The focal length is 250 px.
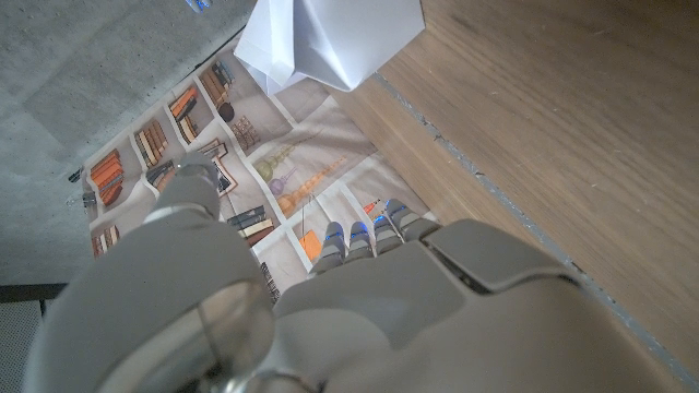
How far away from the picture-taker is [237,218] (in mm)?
615

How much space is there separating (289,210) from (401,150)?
11.55 inches

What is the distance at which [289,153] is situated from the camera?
2.033 ft

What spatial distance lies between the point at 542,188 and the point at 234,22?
996 mm

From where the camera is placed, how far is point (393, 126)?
38.6 centimetres

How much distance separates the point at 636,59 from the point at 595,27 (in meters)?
0.020

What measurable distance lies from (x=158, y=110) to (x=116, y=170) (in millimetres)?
229

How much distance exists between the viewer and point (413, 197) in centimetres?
51.9

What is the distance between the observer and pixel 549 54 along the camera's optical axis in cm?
12.7

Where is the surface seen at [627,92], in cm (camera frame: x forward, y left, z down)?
(11.0, -12.7, -4.5)

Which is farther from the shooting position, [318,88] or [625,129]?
[318,88]

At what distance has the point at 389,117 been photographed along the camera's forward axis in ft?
1.247

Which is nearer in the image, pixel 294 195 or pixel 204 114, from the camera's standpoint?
pixel 294 195

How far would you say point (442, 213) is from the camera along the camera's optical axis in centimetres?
45.2

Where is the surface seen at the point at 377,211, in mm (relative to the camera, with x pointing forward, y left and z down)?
(529, -72, 18)

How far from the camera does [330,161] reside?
1.933 ft

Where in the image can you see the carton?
(333, 38)

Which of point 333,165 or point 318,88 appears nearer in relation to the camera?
point 333,165
